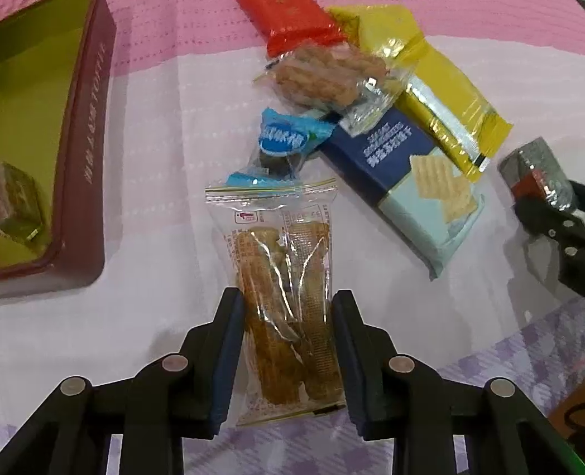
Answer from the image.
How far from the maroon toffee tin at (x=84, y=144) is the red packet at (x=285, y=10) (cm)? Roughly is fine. 18
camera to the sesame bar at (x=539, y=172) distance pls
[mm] 179
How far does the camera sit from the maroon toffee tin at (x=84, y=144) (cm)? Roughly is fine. 16
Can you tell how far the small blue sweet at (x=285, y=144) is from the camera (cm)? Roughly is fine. 18
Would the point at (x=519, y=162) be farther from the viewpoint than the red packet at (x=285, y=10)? No
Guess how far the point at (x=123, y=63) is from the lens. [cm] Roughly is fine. 22
